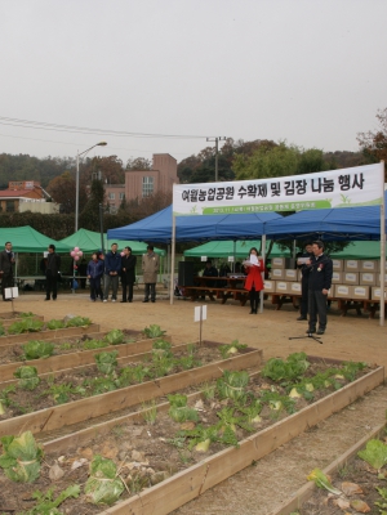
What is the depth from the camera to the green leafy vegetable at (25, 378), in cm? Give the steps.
Edge pixels: (15, 377), (39, 377)
Physical size parallel to the image plane ≈ 26.0 cm
Apparent size = 39 - 15 = 24 px
Focal length ≈ 510 px
Distance from the camera = focal length · physical size / apparent size = 510 · 26.0 / 24 = 552.5 cm
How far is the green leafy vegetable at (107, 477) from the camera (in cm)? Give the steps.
Edge pixels: (100, 456), (100, 504)
Physical size parallel to the image plane ≈ 29.4 cm
Apparent size = 504 - 456 = 48 px
Distance from the camera = focal length · physical size / apparent size = 510 · 29.4 / 48 = 312.4 cm
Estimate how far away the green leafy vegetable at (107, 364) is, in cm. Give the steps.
Edge pixels: (106, 351), (106, 375)
Physical size parallel to the image plane ≈ 29.4 cm
Apparent size = 375 - 351 = 24 px
Distance from the camera = focal length · physical size / apparent size = 510 · 29.4 / 24 = 624.8 cm
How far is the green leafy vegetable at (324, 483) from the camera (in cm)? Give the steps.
Edge pixels: (310, 471), (341, 494)
Physical size parallel to the image plane ≈ 24.4 cm
Apparent size = √((341 - 310)² + (494 - 471)²) = 39 px
Distance from the camera = focal length · physical size / apparent size = 510 · 24.4 / 39 = 319.1 cm
